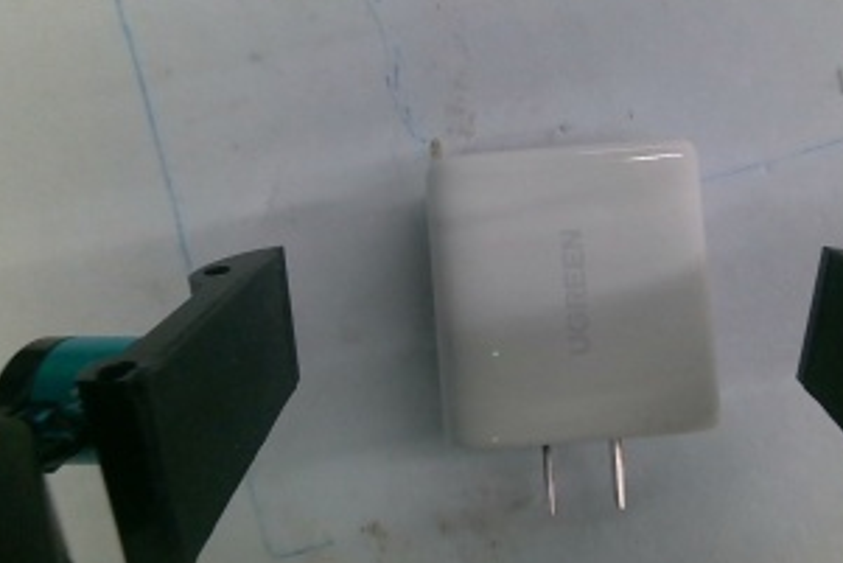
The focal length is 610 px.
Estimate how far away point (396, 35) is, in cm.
12.4
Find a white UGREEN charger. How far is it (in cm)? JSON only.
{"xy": [569, 250], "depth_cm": 9.2}
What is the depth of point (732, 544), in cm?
11.7
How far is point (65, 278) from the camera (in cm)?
12.4
